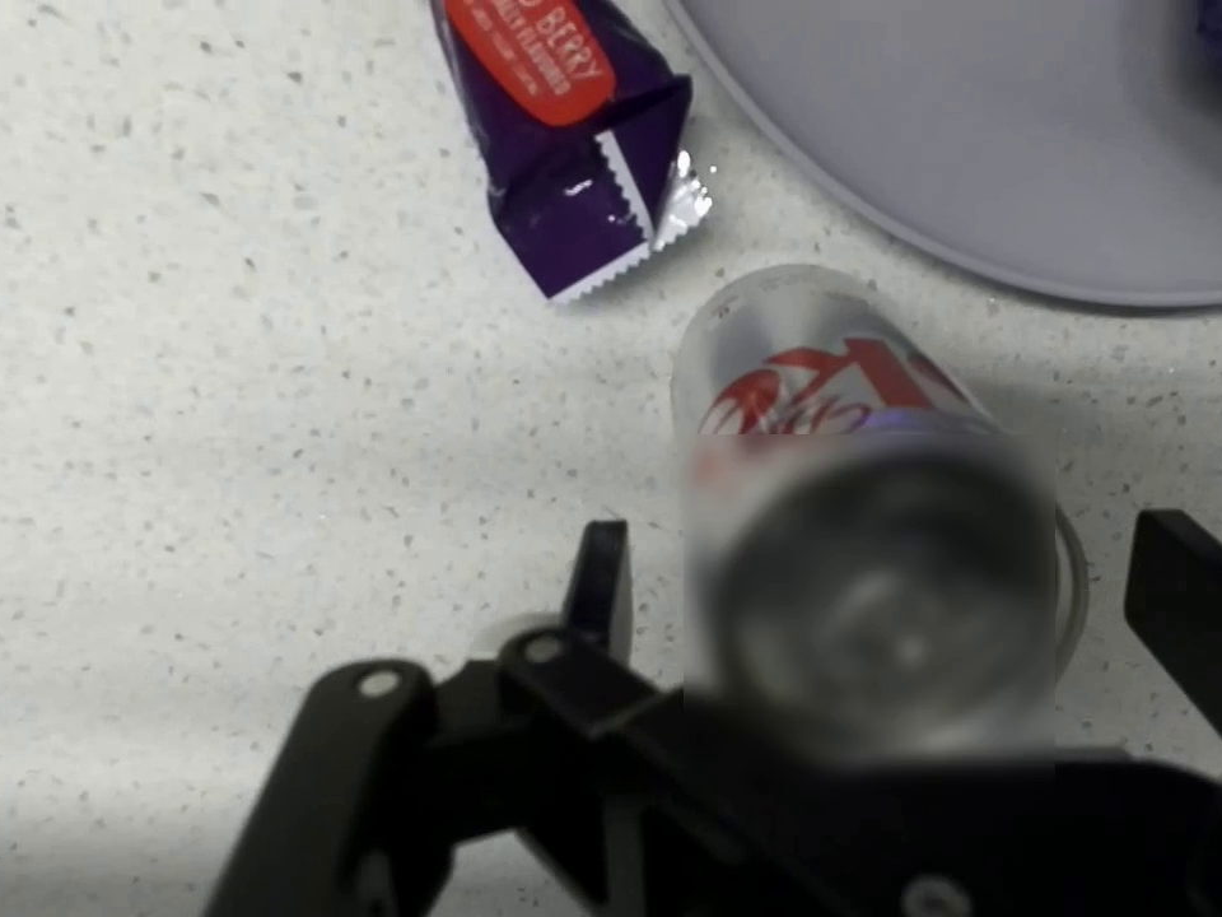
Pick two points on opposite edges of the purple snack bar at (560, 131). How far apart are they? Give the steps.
True size ≈ 4.2 cm
Endpoints: (480, 156), (692, 93)
Size in the image = sqrt((692 - 480)^2 + (156 - 93)^2) = 221 px
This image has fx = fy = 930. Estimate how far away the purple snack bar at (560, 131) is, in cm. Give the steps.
Depth = focal length * true size / size in the image = 930 * 4.2 / 221 = 17.7 cm
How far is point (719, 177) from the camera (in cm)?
20.5
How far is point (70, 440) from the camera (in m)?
0.221
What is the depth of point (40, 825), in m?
0.267
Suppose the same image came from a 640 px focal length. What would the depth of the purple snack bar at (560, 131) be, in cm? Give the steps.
Depth = focal length * true size / size in the image = 640 * 4.2 / 221 = 12.2 cm
